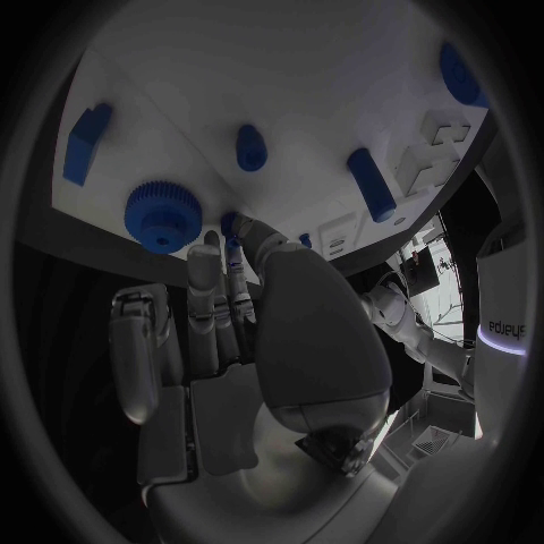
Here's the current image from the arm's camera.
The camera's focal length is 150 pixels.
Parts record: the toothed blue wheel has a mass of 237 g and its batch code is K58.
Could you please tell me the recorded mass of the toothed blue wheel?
237 g

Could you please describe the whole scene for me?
A grey robotic hand with jointed fingers reaches toward a pale work surface, seen through a round wide-angle lens. Several blue parts, including a toothed gear and a cylinder, are on the surface along with some pale fixtures. Another robotic arm and a brightly lit area can be seen on the right.

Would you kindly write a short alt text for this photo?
A robotic hand works among blue parts on a pale surface, viewed through a fisheye lens.

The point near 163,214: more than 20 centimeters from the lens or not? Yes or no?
No.

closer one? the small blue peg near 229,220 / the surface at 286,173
The surface at 286,173.

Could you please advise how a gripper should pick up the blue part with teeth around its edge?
Grip it gently by its raised central hub or evenly on opposite sides of the rim, taking care not to damage the teeth.

